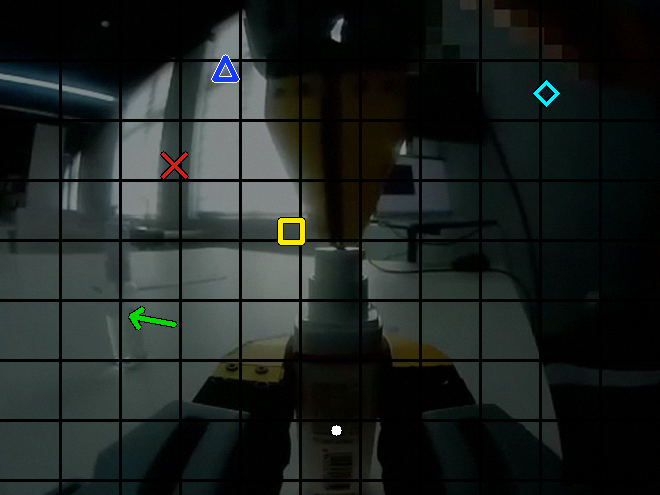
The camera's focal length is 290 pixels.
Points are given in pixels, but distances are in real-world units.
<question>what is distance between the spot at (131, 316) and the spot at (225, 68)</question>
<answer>That's roughly 2.53 m.</answer>
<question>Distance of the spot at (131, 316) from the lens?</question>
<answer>That's 0.21 m.</answer>
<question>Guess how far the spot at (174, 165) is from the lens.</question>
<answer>Its depth is about 2.40 m.</answer>
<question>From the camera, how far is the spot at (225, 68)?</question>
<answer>Roughly 2.02 m.</answer>
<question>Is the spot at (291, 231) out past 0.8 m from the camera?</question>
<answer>Yep</answer>
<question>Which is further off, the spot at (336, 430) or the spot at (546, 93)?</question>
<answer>The spot at (546, 93), I'd say.</answer>
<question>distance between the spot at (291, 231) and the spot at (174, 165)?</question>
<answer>Straight line: 1.50 m.</answer>
